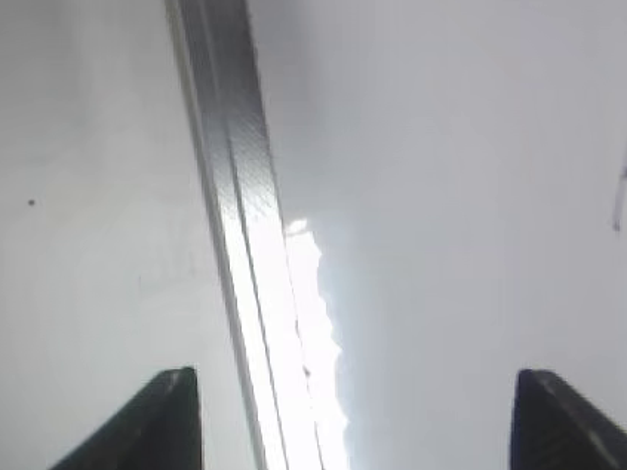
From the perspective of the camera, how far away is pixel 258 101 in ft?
0.664

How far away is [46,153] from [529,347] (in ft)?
0.540

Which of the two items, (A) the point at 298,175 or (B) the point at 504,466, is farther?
(B) the point at 504,466

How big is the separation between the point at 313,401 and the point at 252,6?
12.2 centimetres

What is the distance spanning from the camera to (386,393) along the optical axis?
0.789 ft

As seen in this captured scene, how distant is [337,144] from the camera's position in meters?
0.211

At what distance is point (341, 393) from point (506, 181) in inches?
3.38

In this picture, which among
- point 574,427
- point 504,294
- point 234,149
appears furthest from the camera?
point 504,294

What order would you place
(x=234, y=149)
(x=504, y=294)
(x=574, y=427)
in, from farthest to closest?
1. (x=504, y=294)
2. (x=234, y=149)
3. (x=574, y=427)

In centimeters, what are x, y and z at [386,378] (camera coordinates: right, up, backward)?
(2.4, -4.7, -23.9)

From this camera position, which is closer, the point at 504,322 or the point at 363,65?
the point at 363,65

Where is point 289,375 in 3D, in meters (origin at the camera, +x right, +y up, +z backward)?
(-0.007, -0.045, -0.231)

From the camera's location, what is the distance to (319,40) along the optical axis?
20.1 cm

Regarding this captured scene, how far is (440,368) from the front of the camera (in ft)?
0.794

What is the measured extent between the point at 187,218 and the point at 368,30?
7.4cm

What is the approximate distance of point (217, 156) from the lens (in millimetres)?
205

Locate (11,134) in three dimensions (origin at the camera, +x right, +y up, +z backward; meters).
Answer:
(-0.079, 0.026, -0.193)

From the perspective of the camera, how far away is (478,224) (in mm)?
229

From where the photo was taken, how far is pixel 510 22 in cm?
21.1

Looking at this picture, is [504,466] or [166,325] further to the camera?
[504,466]

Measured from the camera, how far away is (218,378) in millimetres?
227

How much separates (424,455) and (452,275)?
0.066 metres
